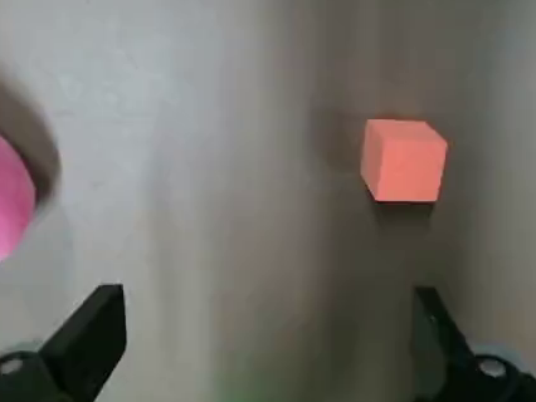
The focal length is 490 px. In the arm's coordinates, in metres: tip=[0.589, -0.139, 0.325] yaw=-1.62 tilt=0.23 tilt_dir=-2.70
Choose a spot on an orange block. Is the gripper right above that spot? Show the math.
Orange block: pixel (404, 158)
Going straight down, the gripper lands at: (255, 78)
Offset right in the image ~ 0.130 m
Offset up in the image ~ -0.064 m
Image right, in the arm's axes = (cos(yaw), sin(yaw)) = (cos(-1.62), sin(-1.62)) = (-0.049, -0.999)
Image up, in the arm's axes = (-sin(yaw), cos(yaw)) = (0.999, -0.049)
Move = offset right * image right + offset up * image up = 0.130 * (-0.049, -0.999) + (-0.064) * (0.999, -0.049) = (-0.070, -0.127) m
Goal = tip + move = (0.589, -0.139) + (-0.070, -0.127) = (0.519, -0.266) m
Distance to move = sqrt((-0.070)**2 + (-0.127)**2) = 0.145 m
Lined up (within 0.02 m)? 0.145 >= 0.02, so no
